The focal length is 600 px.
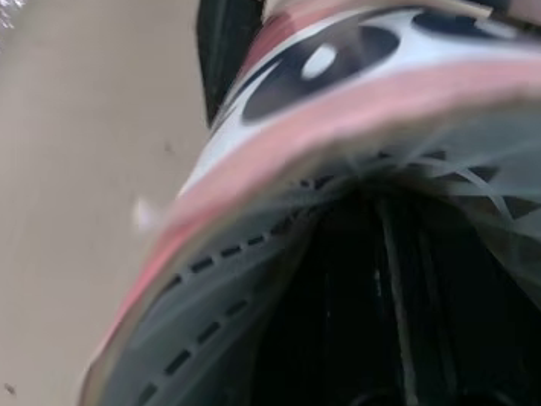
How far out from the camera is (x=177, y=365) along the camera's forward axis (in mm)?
66

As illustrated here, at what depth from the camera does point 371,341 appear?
0.059 m

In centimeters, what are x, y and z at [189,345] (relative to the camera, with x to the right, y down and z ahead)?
(-0.8, 1.5, 6.7)

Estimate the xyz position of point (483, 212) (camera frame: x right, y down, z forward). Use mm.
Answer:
(31, 2, 83)

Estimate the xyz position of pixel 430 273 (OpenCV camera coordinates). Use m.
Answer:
(0.018, 0.008, 0.066)

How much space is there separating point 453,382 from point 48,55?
0.180 metres

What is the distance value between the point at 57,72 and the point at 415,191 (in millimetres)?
152

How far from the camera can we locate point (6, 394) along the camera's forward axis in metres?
0.171

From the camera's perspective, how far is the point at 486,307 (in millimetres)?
61

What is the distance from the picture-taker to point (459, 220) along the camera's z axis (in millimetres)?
75

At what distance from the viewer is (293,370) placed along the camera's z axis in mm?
60

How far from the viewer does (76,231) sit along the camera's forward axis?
0.184 m

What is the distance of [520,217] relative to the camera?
79 mm

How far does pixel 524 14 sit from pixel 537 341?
0.044 meters

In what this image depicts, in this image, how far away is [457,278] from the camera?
64mm
